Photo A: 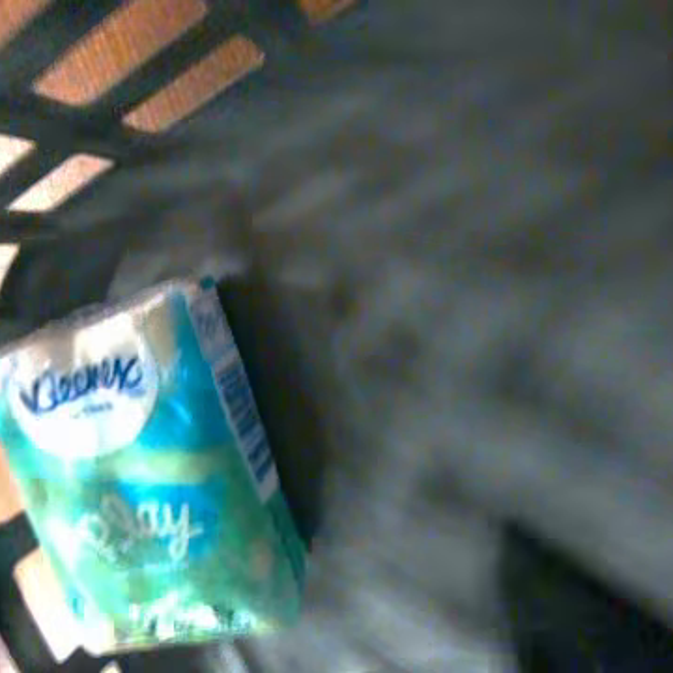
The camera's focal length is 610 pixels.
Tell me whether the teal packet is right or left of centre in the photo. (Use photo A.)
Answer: Left.
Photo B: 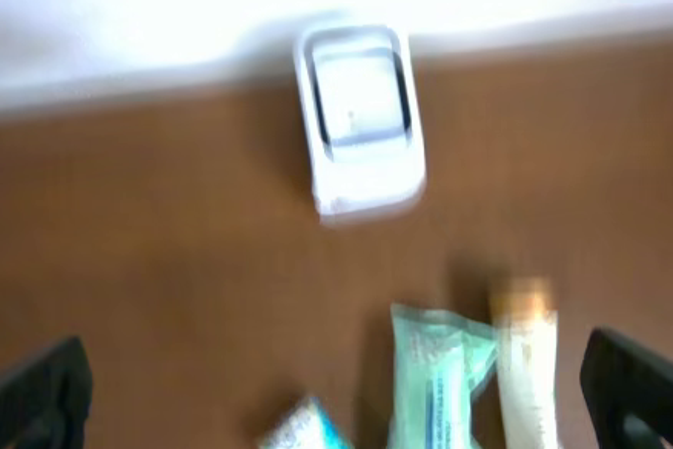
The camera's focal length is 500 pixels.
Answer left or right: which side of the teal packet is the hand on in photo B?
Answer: Left.
